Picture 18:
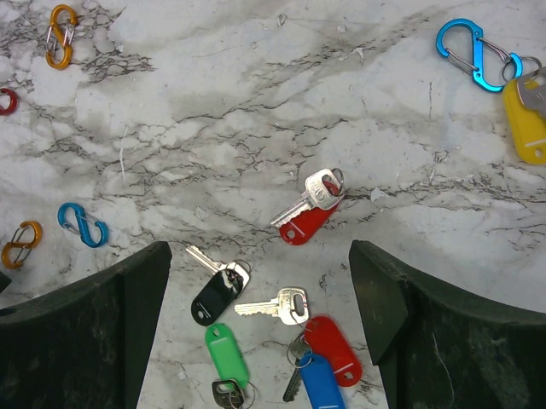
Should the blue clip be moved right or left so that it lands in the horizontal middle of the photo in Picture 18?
right
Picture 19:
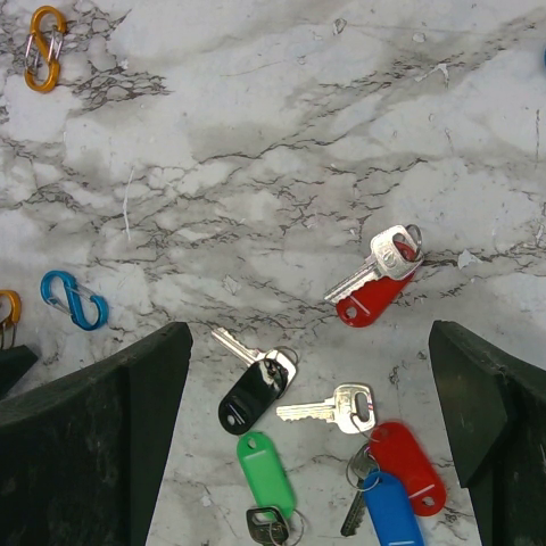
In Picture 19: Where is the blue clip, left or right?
left
